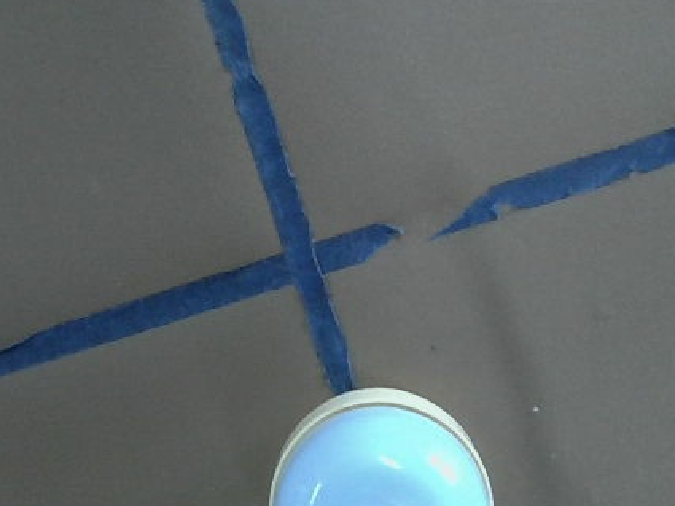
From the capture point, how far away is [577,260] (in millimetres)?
218

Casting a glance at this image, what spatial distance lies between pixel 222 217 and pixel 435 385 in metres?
0.082

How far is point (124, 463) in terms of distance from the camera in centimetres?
22.5

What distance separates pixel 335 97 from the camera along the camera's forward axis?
22.1cm

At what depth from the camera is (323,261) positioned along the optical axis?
0.727ft

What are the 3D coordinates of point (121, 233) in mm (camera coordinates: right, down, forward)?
(-66, -6, 225)

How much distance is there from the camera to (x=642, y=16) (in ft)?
0.709

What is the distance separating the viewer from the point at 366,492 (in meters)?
0.184

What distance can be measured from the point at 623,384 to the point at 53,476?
0.175 m

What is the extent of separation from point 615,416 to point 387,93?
0.117 m

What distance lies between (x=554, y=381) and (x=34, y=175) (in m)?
0.169

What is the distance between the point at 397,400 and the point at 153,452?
0.077 m

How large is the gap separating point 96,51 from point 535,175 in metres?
0.138

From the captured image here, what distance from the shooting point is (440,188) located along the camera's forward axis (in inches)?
8.64

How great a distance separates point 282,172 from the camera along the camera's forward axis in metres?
0.222

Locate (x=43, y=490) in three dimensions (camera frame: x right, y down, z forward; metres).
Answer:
(-0.091, 0.074, 0.227)

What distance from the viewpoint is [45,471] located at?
227 millimetres

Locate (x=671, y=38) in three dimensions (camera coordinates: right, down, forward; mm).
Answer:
(97, -62, 216)
